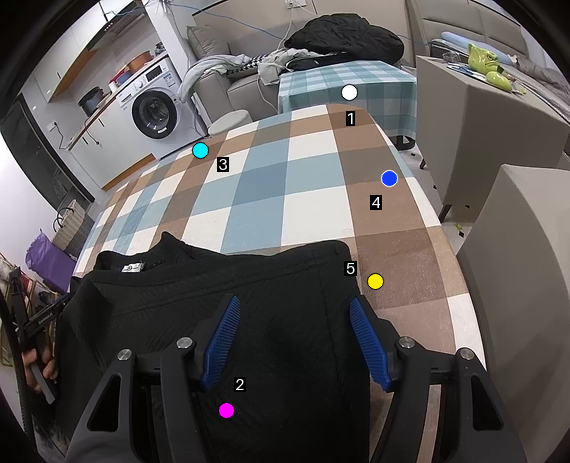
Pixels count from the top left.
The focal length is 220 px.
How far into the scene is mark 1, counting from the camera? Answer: 74.6 cm
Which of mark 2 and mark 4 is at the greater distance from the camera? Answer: mark 4
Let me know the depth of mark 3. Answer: 41.5 cm
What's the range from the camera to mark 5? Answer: 16.9 cm
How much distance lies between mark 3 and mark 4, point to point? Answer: 38.8 cm
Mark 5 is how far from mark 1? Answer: 91.1 cm
